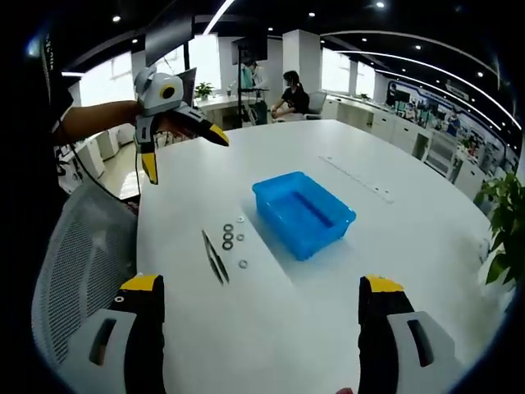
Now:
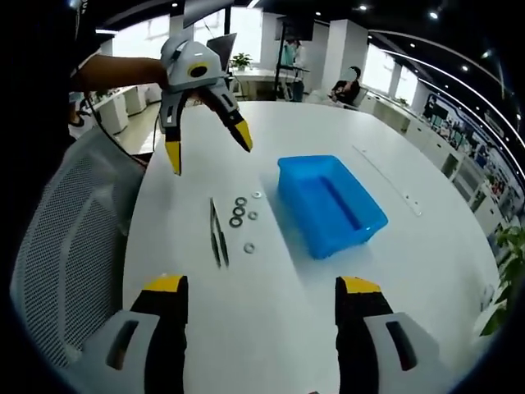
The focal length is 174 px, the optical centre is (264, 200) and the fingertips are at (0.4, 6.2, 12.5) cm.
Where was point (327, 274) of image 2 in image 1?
[312, 273]
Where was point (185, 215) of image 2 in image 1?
[183, 247]
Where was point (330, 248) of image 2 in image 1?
[307, 249]
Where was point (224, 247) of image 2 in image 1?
[222, 267]
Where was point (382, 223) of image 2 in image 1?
[351, 218]
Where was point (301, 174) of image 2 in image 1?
[274, 194]
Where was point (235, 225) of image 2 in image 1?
[227, 248]
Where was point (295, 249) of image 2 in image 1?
[282, 258]
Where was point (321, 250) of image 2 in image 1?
[302, 253]
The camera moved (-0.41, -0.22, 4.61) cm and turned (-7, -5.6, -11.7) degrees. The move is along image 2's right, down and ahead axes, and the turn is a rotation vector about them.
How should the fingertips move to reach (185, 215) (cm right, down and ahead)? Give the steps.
Match in image 1: (183, 247)
Lens distortion: too large to triangulate
Depth by eye ≈ 24.8 cm
Right of the camera ≈ -12.2 cm
Down from the camera ≈ 2.3 cm
Offset = (right, down, depth) − fingertips = (-12.2, 2.3, 24.8) − (0.4, 6.2, 12.5) = (-12.6, -3.9, 12.3) cm
Would closing now pinch that exact spot? no
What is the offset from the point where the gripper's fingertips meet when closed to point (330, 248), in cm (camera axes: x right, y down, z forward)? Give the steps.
Match in image 1: (307, 249)
Lens distortion: too large to triangulate
Depth by eye ≈ 18.2 cm
Right of the camera ≈ 7.4 cm
Down from the camera ≈ 5.4 cm
Offset = (right, down, depth) − fingertips = (7.4, 5.4, 18.2) − (0.4, 6.2, 12.5) = (7.0, -0.8, 5.7) cm
Would closing now pinch that exact spot? no
